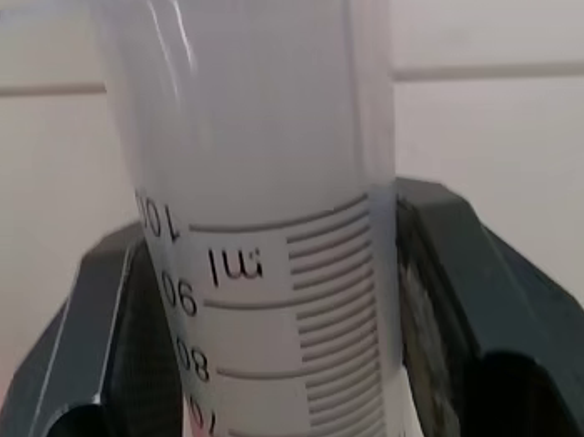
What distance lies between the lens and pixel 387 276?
8.2 centimetres

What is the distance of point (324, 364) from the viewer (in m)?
0.081

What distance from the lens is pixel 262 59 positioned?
0.066 m

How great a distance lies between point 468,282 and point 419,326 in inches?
0.42

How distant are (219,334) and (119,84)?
31 mm

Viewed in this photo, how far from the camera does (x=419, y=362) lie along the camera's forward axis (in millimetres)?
77

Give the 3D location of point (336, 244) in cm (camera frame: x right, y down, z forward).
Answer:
(0.5, 0.3, 7.5)

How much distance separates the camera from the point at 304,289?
75 millimetres

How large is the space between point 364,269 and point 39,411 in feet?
0.127

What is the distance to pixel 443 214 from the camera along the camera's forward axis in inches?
3.00

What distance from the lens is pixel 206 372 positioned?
3.23 inches

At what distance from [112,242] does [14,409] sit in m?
0.025

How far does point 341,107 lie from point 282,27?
0.41 inches

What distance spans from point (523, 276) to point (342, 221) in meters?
0.019

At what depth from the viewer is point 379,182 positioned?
3.01 inches

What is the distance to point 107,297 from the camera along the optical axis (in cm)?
7.0

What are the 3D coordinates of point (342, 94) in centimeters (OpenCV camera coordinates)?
(0.5, -1.3, 6.9)

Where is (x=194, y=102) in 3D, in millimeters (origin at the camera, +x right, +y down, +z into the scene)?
(-10, -12, 67)
